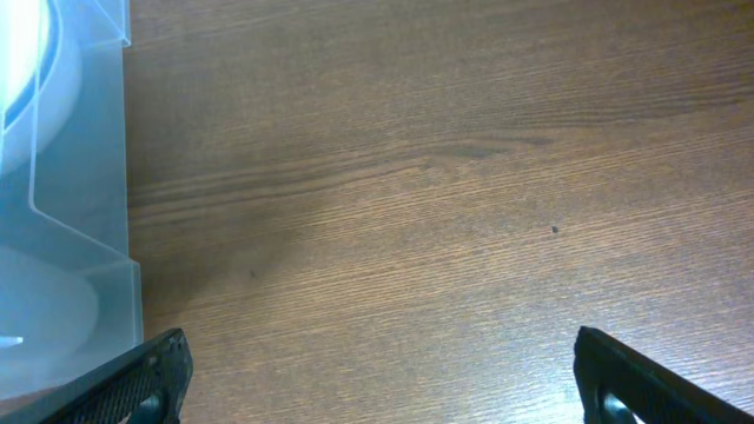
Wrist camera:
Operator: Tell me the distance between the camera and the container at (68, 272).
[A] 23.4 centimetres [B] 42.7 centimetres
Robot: A
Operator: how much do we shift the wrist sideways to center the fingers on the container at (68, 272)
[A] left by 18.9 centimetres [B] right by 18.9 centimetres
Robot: A
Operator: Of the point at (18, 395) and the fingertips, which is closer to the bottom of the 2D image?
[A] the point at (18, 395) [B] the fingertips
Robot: A
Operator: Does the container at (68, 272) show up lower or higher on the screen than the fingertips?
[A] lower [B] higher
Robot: B
